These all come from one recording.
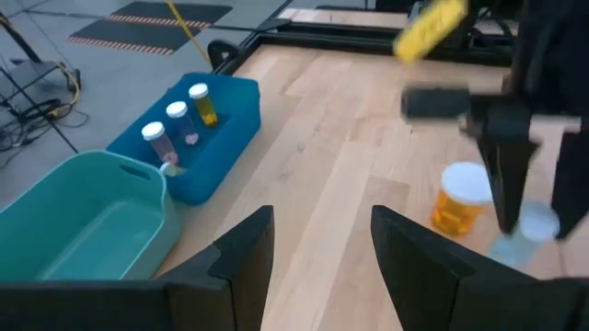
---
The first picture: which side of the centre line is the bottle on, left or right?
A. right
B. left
B
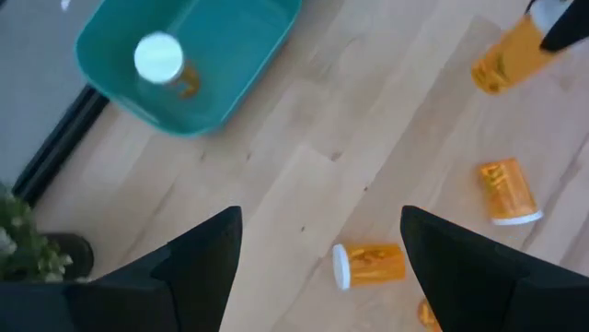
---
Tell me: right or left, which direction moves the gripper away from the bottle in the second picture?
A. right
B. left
B
